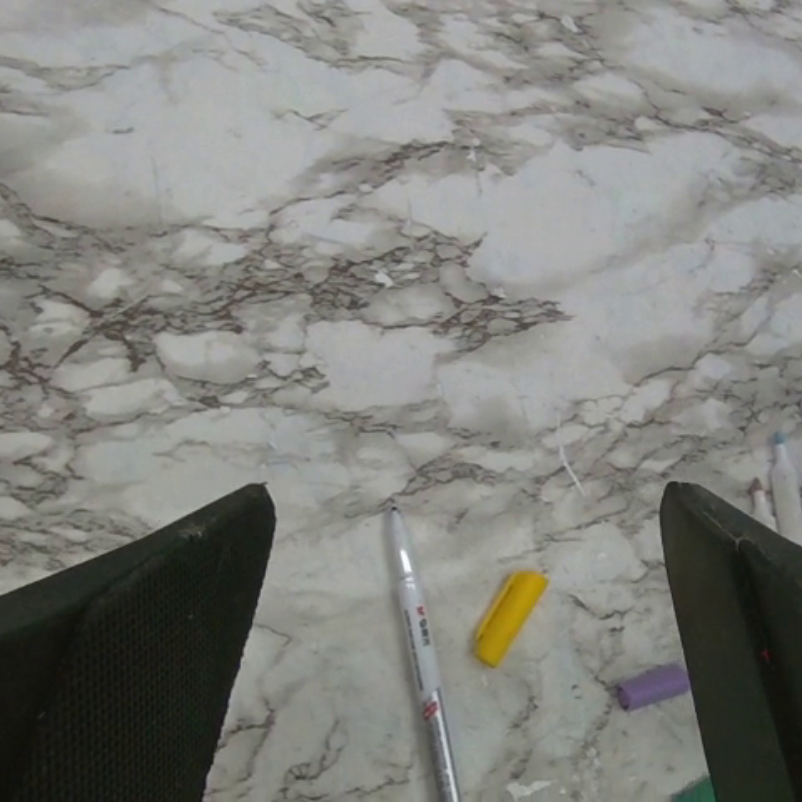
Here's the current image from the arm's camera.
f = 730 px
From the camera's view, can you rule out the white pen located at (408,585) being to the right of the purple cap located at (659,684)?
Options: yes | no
yes

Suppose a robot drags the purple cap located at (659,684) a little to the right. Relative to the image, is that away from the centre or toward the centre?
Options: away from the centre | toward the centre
away from the centre

